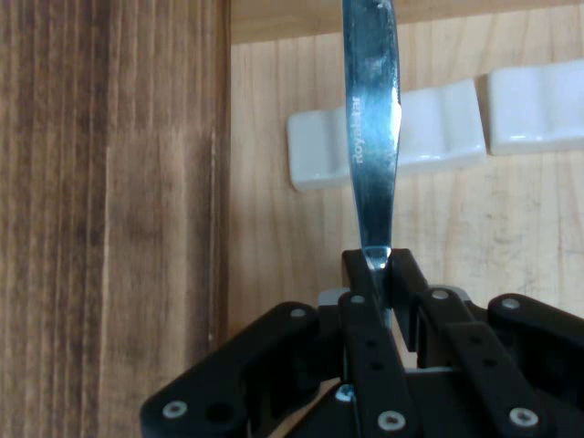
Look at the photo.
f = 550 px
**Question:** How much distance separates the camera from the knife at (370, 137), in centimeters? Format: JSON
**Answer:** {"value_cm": 18.3}

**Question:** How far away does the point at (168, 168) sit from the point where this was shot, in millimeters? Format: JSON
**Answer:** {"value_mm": 227}

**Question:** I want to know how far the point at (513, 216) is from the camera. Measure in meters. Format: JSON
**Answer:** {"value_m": 0.290}

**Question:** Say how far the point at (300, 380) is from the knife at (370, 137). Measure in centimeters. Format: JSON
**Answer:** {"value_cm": 8.3}

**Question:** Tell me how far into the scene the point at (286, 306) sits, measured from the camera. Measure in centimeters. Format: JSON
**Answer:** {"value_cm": 14.8}

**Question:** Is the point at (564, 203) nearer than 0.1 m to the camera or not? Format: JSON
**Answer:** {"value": false}

